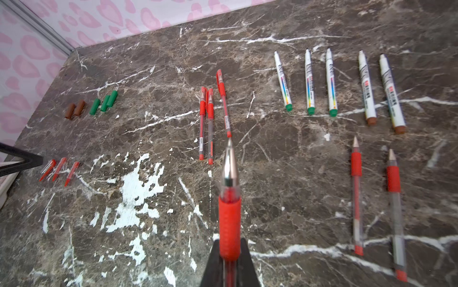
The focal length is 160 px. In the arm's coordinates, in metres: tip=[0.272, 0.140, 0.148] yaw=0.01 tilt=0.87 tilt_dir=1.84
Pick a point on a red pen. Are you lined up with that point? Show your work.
Red pen: at (77, 163)
Going straight down, the gripper lands at: (255, 219)
Offset right in the picture: about -0.398 m
Offset up in the picture: about 0.104 m
Picture right, in the arm's axes = (cos(yaw), sin(yaw)) = (cos(0.01), sin(0.01)) = (1.000, 0.010)
Picture up, in the arm's axes = (-sin(yaw), cos(yaw)) = (-0.010, 1.000)
Move = offset right * picture right + offset up * picture up = -0.398 * (1.000, 0.010) + 0.104 * (-0.010, 1.000) = (-0.399, 0.100) m
New position = tip + move = (0.272, 0.140) + (-0.399, 0.100) = (-0.127, 0.240) m
Distance to move = sqrt((-0.399)^2 + 0.100^2) = 0.411 m
Lined up (within 0.02 m)? 0.411 >= 0.02, so no
